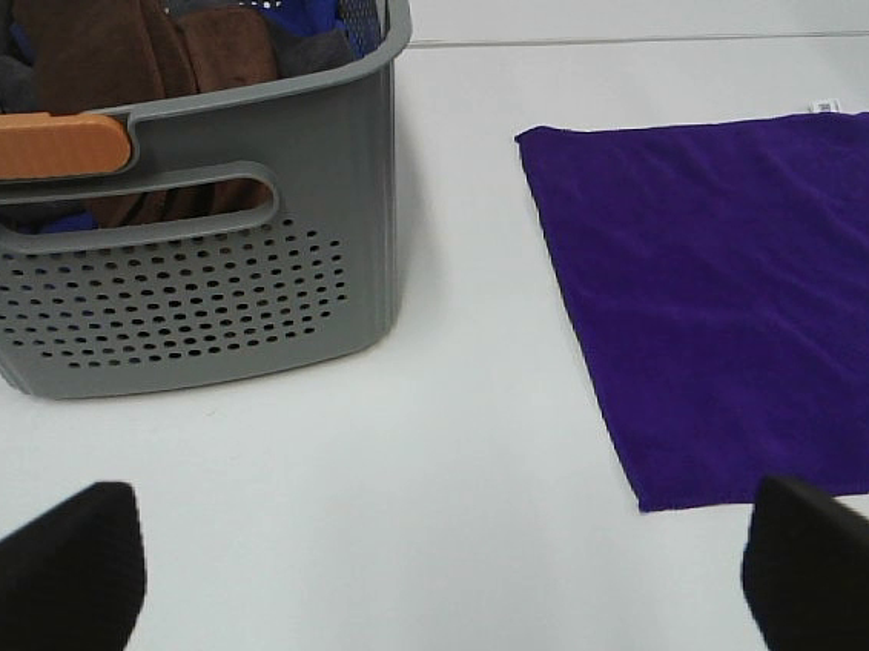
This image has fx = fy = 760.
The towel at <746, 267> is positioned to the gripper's right.
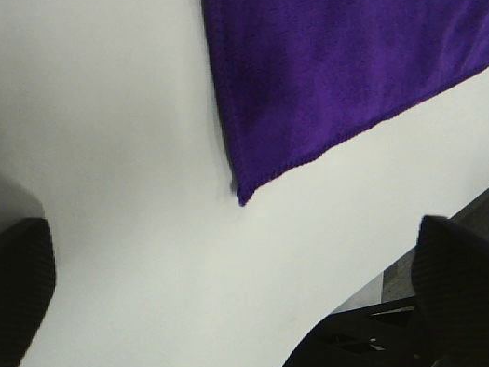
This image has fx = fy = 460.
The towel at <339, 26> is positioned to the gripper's right.
